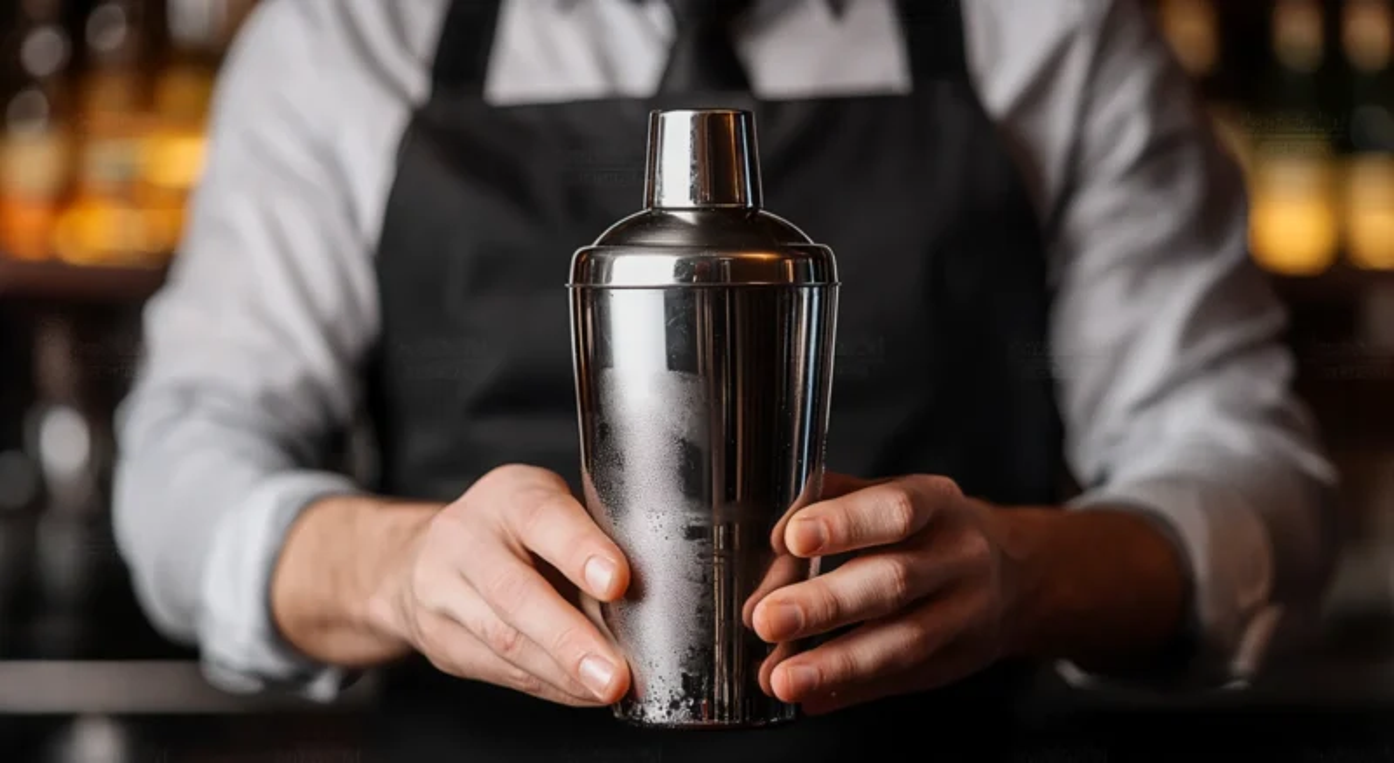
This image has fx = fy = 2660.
Estimate depth: the shaker lid. In millimetres, please. Leave out the unit. -> 921
the camera and the stainless steel shaker near (701, 413) more than 2000 mm apart? Answer yes or no. -> No.
Between the stainless steel shaker near (701, 413) and the shaker lid near (701, 216), how far is it? In millimetres, please. Leave out the unit. -> 68
Need depth of pixel (781, 255) from the camera. In millimetres, please. Leave out the unit. -> 913
please estimate depth for pixel (1204, 521)
In millimetres, please. Leave out the unit. -> 1261
Tell me how far into the scene pixel (267, 521) sits, measured from the camera. In millimetres, please. Leave out the unit. -> 1293
